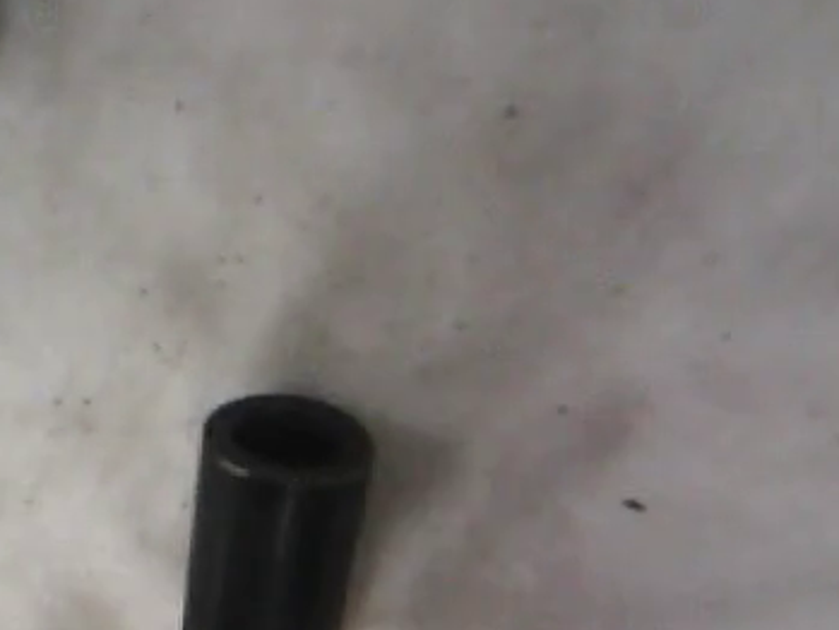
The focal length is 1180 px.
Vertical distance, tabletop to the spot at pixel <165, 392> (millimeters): 0
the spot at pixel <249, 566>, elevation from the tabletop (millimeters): 16
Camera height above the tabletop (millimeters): 112
